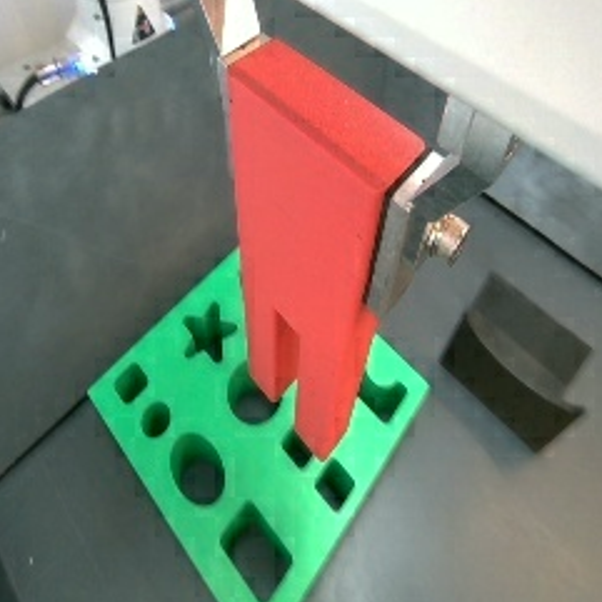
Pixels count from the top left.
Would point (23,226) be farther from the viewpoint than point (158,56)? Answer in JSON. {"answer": false}
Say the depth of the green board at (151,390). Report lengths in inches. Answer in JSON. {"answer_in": 14.1}
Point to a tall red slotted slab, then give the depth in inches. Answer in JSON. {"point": [308, 228], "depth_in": 5.5}
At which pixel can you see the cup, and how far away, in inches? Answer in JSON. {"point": null, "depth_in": null}
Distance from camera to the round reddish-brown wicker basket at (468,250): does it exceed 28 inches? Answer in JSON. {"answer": null}
